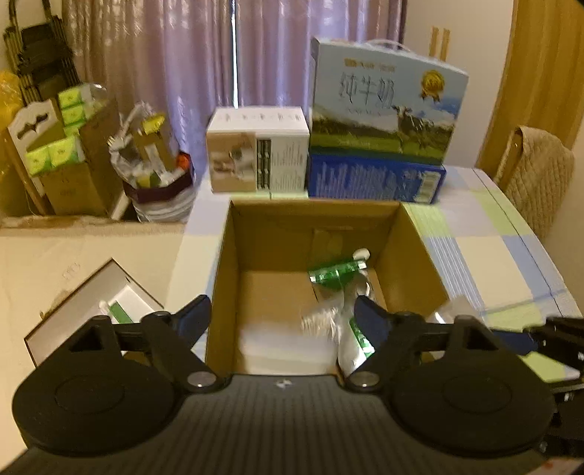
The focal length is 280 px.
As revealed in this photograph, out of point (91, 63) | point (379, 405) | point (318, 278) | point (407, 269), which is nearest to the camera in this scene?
point (379, 405)

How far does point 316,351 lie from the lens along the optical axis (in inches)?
12.50

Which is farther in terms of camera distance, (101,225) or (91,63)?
(91,63)

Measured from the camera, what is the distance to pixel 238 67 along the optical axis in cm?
121.2

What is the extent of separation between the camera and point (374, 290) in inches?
15.20

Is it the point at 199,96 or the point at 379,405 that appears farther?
the point at 199,96

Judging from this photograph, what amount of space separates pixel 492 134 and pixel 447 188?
0.906ft

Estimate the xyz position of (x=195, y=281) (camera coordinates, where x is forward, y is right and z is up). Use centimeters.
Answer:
(38.3, -14.0, -6.5)

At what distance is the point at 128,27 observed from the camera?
3.184 ft

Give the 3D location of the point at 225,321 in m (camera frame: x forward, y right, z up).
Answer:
(0.273, -0.068, -0.087)

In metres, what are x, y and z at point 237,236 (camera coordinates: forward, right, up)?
(0.351, -0.069, 0.001)

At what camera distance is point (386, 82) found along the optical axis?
0.38 meters

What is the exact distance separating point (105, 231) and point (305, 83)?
3.865 ft

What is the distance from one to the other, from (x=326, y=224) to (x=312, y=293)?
0.335ft

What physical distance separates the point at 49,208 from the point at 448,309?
133.3cm

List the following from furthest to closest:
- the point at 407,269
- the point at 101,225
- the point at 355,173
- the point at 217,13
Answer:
1. the point at 217,13
2. the point at 101,225
3. the point at 355,173
4. the point at 407,269

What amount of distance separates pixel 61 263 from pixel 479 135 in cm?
142.4

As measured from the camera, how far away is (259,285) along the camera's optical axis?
0.39 metres

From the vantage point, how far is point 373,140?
0.46 metres

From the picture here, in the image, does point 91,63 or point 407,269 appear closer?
point 407,269

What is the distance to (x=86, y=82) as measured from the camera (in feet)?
3.74

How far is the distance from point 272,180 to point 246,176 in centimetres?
5.0

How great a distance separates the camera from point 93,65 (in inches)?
42.47
